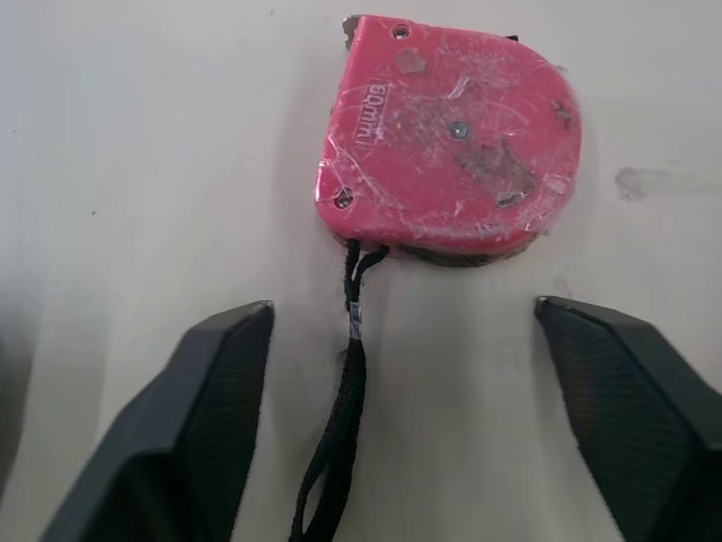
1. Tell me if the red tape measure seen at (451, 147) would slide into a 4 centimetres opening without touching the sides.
No.
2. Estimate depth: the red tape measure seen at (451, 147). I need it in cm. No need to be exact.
10
